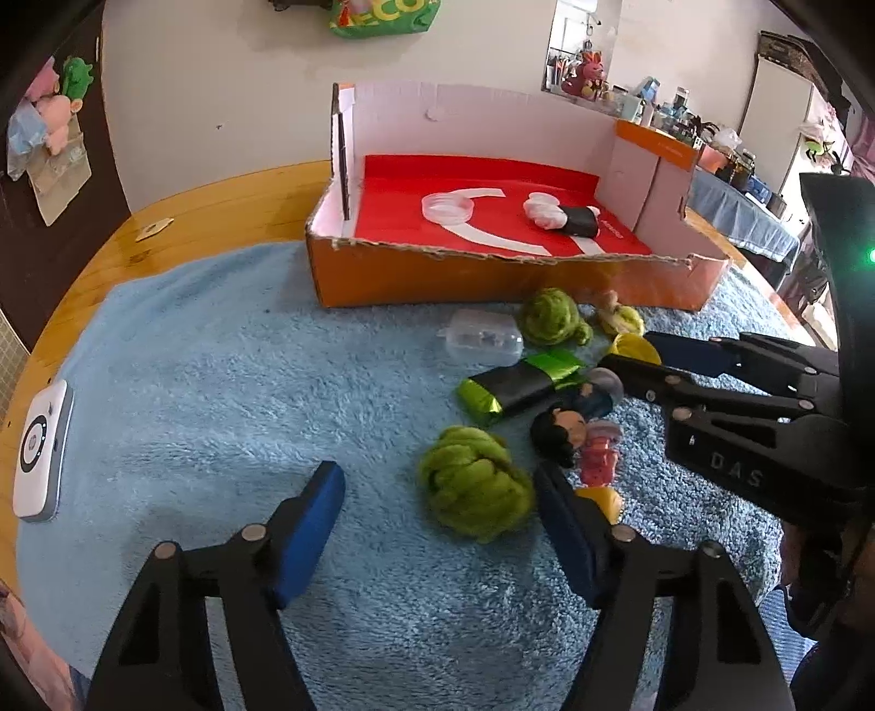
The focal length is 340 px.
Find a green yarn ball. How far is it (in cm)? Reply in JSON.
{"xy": [478, 495], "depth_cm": 10.0}
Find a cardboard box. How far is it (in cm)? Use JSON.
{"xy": [372, 248], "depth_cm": 13.7}
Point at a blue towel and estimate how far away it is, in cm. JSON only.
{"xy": [214, 381], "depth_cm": 14.1}
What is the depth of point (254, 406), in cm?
13.6
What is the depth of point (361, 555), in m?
0.104
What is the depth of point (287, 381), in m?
0.145
